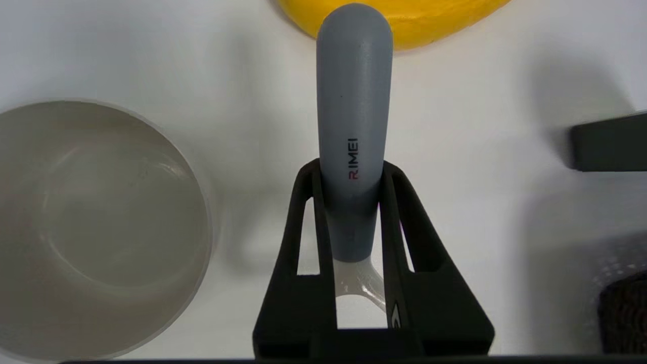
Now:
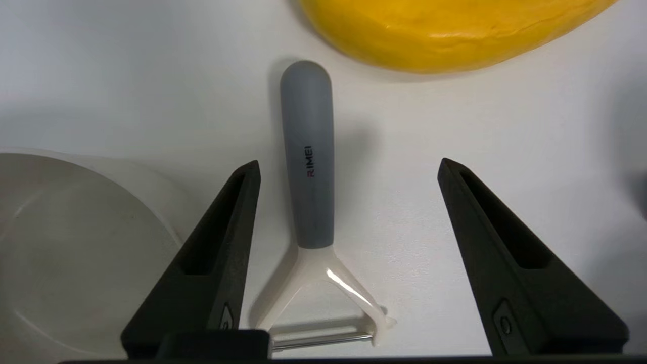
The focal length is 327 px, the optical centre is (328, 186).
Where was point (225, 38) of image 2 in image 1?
[218, 28]
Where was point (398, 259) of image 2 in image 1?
hidden
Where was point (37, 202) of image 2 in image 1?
[71, 158]
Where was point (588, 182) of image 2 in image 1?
[518, 137]
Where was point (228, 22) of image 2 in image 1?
[220, 15]
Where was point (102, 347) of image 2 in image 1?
[124, 279]
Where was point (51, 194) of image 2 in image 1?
[81, 152]
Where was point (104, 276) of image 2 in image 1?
[124, 219]
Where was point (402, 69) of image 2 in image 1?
hidden
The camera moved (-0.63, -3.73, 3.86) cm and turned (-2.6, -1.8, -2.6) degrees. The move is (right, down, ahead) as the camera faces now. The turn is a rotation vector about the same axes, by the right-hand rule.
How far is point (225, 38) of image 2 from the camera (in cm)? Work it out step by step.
In image 1: (218, 28)
Lens distortion: small
Corrected for the turn = (218, 28) rotated by (2.6, 1.8, 2.6) degrees = (235, 6)
Disparity in y = 6 − 38 = -32 px
Pixels from centre = 6 − 186 = -180 px
Depth = (focal length × move down − pixels from centre × move ahead) ÷ disparity = (327 × (-3.73) − (-180) × 3.86) ÷ (-32) = (-1219.71 − (-694.8)) ÷ (-32) = -524.91 ÷ (-32) = 16.4 cm
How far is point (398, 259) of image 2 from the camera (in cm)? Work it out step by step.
In image 1: hidden, so can't triangulate
Depth ≈ 17.9 cm
